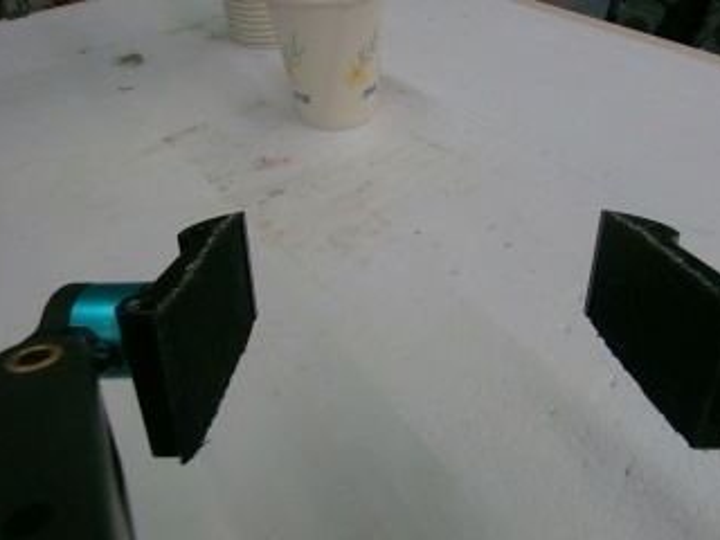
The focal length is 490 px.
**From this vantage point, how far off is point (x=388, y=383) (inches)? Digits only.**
7.3

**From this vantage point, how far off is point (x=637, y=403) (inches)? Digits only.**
6.8

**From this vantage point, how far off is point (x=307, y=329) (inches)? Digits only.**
8.1

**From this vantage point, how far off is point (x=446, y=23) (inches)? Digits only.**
17.2

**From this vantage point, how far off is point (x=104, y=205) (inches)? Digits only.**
10.7

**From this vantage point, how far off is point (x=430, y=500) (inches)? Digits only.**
6.1

